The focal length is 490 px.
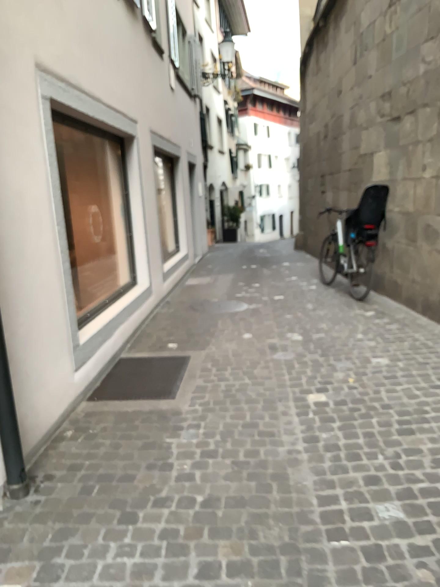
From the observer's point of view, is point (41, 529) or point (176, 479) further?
point (176, 479)

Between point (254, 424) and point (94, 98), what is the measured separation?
3020 millimetres

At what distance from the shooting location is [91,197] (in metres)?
4.41

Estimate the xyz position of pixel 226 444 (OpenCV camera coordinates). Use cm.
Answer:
(3, 87, 280)

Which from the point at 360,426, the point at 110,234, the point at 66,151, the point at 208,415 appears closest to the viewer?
the point at 360,426

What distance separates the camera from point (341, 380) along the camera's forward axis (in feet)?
11.6

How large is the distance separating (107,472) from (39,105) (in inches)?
86.1

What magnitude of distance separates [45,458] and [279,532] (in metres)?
1.39

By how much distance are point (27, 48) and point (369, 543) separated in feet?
10.3

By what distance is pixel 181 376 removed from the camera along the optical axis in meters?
3.89

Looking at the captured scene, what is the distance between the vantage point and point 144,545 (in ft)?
6.66

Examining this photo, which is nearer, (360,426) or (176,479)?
(176,479)

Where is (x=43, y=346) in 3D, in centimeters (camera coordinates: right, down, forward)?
(-105, 32, 291)

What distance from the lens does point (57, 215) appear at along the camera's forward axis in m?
3.27

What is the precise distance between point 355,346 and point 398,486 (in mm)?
2016

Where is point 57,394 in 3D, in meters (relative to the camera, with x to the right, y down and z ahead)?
(-1.02, 0.64, 3.09)

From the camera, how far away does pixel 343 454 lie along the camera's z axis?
2604 millimetres

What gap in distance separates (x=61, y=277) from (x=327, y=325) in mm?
2721

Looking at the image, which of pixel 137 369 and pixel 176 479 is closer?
pixel 176 479

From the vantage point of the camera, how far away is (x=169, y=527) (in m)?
2.13

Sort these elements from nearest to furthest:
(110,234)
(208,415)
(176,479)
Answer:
1. (176,479)
2. (208,415)
3. (110,234)

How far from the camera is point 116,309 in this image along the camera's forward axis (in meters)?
4.79

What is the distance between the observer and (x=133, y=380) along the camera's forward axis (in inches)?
152
